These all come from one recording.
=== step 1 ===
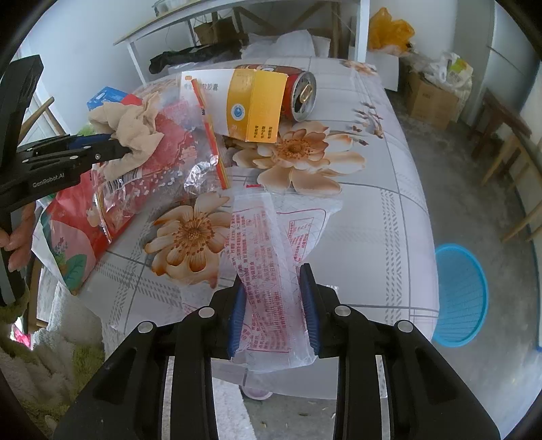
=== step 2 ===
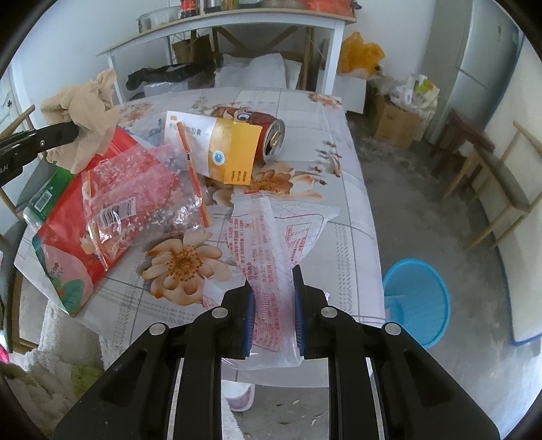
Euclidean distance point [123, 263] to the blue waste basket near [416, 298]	715 millimetres.
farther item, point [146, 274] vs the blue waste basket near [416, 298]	The blue waste basket near [416, 298].
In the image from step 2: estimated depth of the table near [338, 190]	261 millimetres.
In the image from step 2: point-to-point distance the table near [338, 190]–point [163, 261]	225 millimetres.
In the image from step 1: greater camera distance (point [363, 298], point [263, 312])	Point [363, 298].
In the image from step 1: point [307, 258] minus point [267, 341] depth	55 millimetres.
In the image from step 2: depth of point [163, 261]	193 millimetres.
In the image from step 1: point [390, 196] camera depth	178 millimetres.
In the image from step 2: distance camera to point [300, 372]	142 millimetres.
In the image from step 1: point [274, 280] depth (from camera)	109 millimetres.
